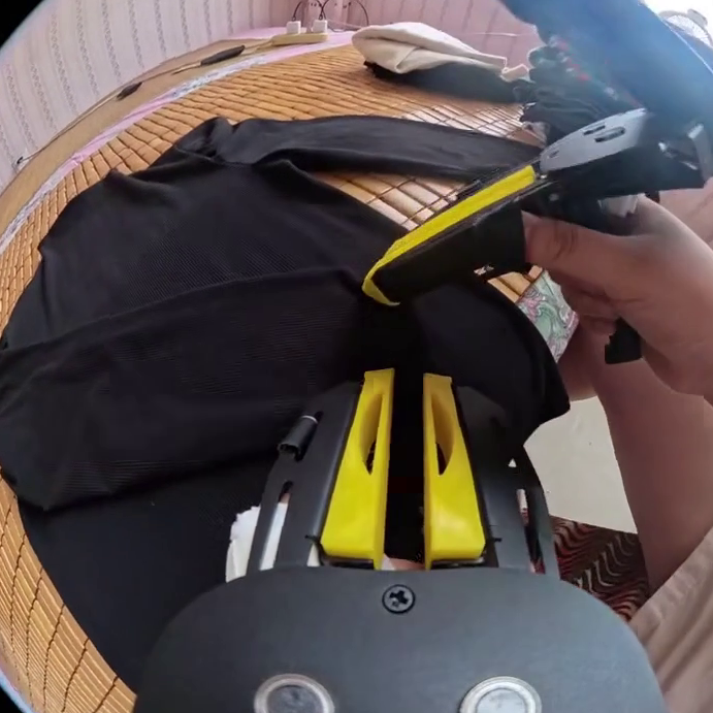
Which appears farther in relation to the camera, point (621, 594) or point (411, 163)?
point (411, 163)

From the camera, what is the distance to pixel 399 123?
0.32 meters

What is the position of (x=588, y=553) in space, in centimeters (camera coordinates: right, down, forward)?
(25.0, 22.3, 20.5)

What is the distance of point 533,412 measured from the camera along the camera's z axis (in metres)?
0.22

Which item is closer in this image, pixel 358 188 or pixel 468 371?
pixel 468 371

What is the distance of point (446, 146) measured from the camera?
0.992 ft

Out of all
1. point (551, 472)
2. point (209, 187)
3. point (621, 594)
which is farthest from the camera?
point (551, 472)

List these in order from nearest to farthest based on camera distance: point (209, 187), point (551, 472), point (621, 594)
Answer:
point (621, 594) < point (209, 187) < point (551, 472)

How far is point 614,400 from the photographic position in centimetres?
21.9

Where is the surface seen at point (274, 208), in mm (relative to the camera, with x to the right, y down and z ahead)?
(-81, -138, 253)

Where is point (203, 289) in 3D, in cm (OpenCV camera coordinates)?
(-12.7, -5.5, 22.2)

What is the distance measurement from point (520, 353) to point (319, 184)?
24.0 cm

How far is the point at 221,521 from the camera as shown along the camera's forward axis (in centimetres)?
16.3

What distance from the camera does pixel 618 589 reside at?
134 mm

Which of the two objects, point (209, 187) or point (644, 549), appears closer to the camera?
point (644, 549)

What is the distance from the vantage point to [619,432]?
0.696 ft

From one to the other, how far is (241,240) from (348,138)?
0.20 m

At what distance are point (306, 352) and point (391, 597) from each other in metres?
0.17

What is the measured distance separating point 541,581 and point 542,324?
24.0 cm

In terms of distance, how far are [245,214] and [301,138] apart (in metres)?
0.15

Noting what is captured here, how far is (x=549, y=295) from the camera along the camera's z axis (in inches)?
9.13

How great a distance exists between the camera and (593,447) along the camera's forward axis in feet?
2.24

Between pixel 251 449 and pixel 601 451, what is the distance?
100.9cm
